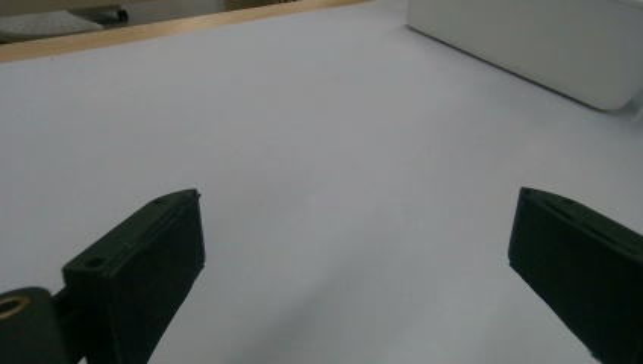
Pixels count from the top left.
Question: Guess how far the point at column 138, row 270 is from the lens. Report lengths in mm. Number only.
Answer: 65

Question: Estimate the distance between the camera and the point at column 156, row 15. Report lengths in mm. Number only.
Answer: 1883

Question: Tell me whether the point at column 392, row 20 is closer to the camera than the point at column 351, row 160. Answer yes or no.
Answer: No.

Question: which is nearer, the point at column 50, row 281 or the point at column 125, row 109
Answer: point at column 50, row 281

